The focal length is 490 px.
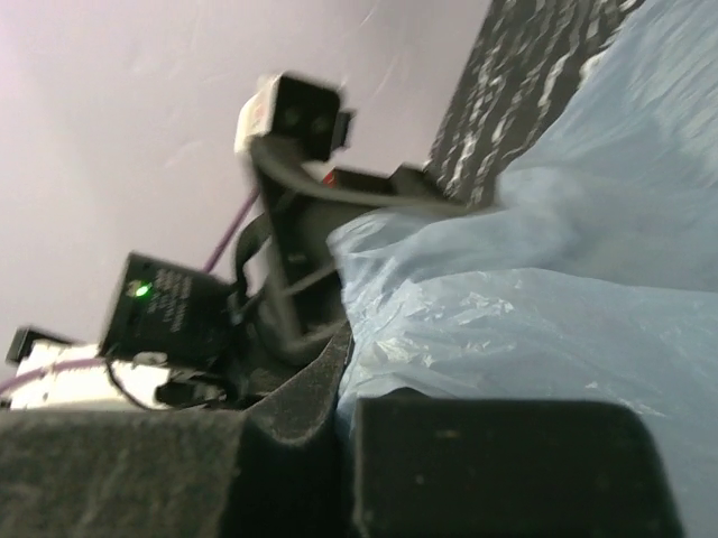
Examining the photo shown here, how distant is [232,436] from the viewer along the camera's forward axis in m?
0.033

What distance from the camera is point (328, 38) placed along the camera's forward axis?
66.6 cm

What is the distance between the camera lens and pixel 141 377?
1.127 ft

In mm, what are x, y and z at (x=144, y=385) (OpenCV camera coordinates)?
(-148, 80, 342)

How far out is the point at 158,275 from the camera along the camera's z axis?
24.3cm

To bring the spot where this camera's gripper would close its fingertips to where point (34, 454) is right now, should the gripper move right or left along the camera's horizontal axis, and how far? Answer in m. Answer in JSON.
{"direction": "left", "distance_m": 0.022}

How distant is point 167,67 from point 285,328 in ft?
1.861

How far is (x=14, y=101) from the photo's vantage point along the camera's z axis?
23.54 inches

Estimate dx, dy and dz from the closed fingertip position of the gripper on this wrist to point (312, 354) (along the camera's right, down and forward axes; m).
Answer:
(-0.017, 0.011, 0.023)

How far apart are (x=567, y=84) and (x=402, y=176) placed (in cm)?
30.7

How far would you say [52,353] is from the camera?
1.377ft

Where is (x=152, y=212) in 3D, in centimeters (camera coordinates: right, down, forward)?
(-28.3, -7.8, 68.4)

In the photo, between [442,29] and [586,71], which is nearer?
[586,71]

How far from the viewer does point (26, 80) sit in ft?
1.946

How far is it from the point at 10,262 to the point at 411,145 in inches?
22.67

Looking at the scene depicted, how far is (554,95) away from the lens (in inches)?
19.01

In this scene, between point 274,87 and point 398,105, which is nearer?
point 274,87

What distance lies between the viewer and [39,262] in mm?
668

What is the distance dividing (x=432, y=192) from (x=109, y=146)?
53.8cm

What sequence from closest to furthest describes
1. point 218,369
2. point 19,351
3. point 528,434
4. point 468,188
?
point 528,434, point 218,369, point 19,351, point 468,188

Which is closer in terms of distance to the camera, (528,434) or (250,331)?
(528,434)

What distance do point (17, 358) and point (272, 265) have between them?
359 millimetres

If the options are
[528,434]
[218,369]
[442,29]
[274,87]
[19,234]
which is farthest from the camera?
[442,29]

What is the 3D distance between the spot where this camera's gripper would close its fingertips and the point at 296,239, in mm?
60

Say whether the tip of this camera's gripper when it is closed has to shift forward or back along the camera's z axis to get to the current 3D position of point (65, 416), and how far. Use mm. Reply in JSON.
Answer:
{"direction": "back", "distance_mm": 115}

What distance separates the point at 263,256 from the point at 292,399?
0.113 m

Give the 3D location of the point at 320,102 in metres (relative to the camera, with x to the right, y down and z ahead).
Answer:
(-0.020, -0.089, 0.262)
